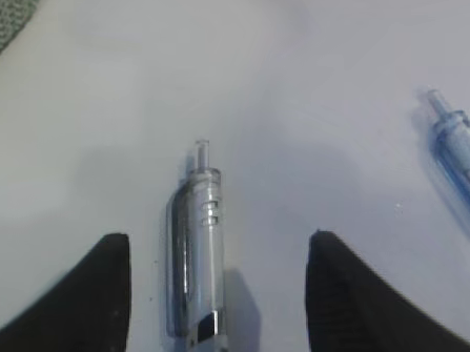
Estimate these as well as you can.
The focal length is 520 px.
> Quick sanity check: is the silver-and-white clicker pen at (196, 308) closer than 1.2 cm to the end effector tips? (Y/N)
N.
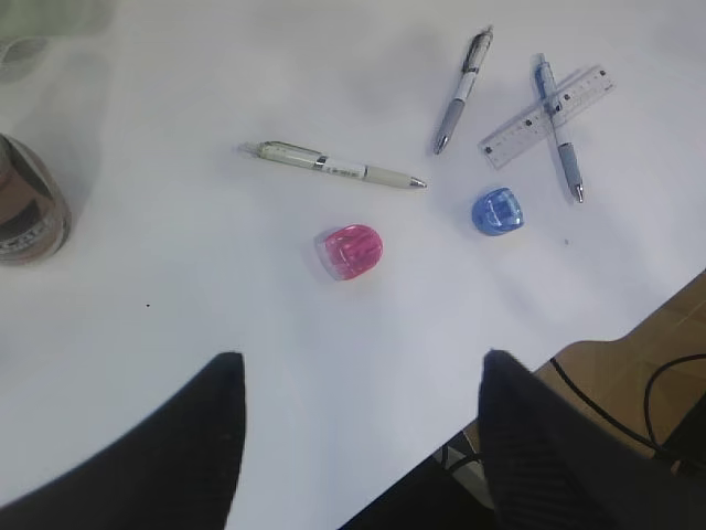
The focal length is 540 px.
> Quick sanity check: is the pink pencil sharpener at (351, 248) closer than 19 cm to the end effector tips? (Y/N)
N.
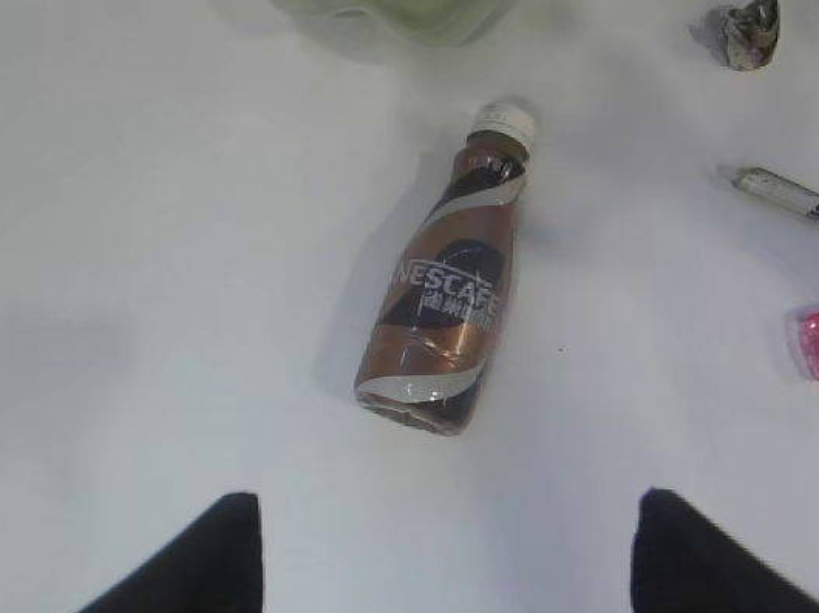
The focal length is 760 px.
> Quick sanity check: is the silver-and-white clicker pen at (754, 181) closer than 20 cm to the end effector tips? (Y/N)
N.
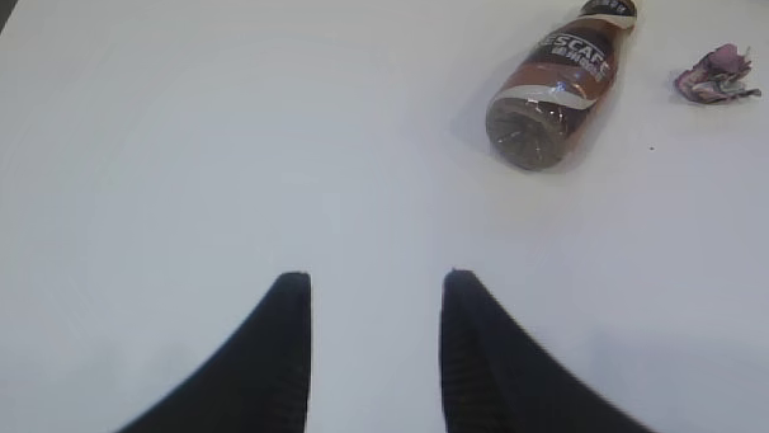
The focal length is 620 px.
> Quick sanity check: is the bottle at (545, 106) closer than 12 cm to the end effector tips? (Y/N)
N.
